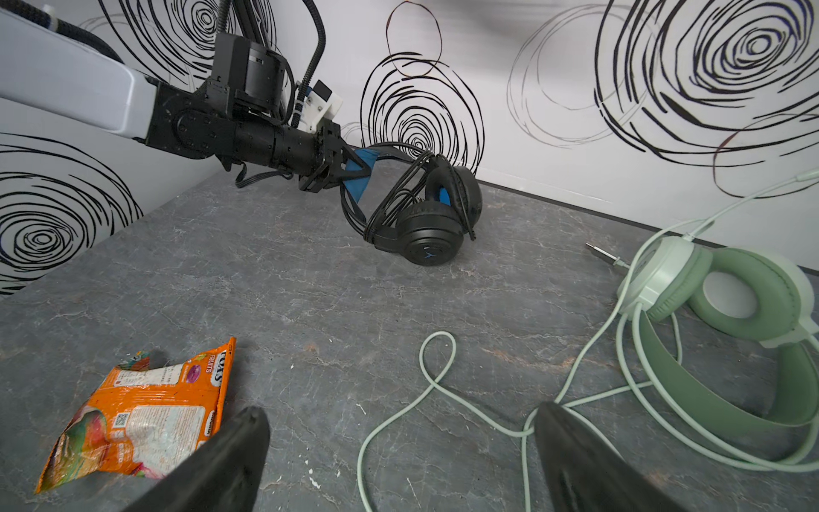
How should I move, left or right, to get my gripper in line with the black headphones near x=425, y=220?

I'm going with right.

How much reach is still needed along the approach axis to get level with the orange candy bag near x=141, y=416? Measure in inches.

Still 5 inches.

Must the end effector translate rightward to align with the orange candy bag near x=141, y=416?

No

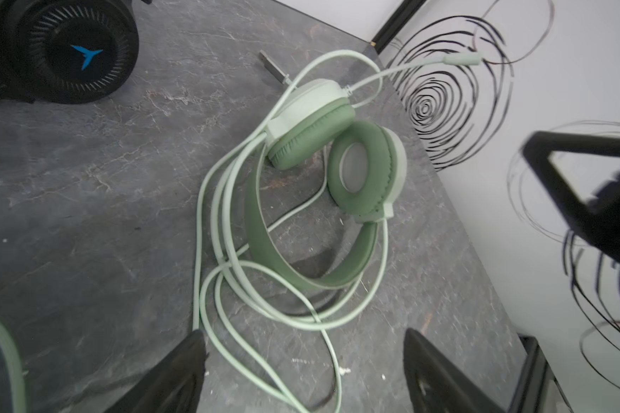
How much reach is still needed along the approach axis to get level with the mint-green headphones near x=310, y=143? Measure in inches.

Still 6 inches.

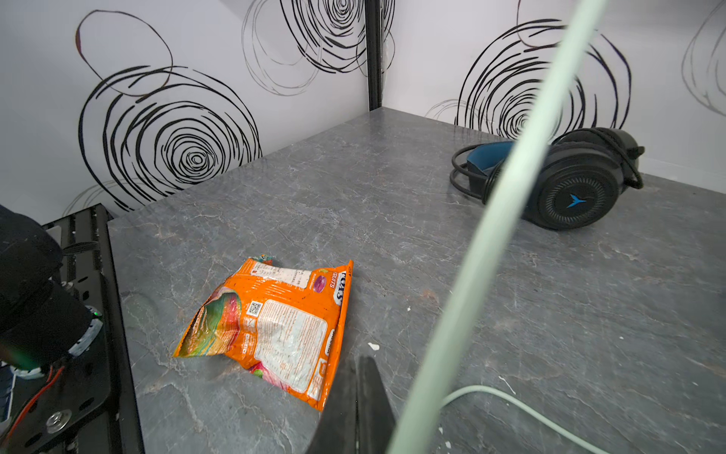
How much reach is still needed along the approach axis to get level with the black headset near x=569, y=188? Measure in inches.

Still 9 inches.

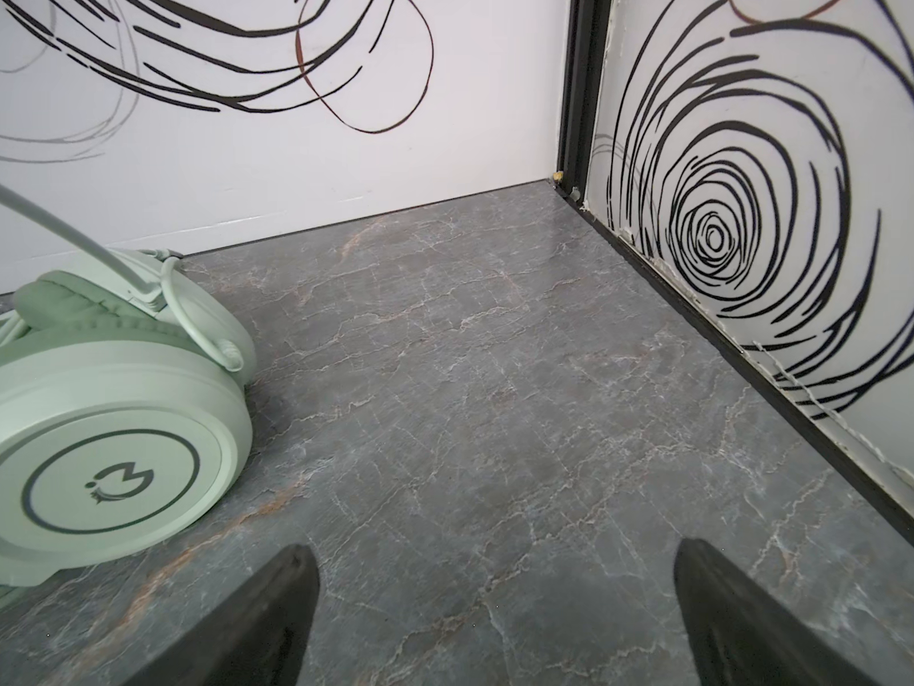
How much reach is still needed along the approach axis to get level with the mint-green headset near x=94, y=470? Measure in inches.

Still 2 inches.

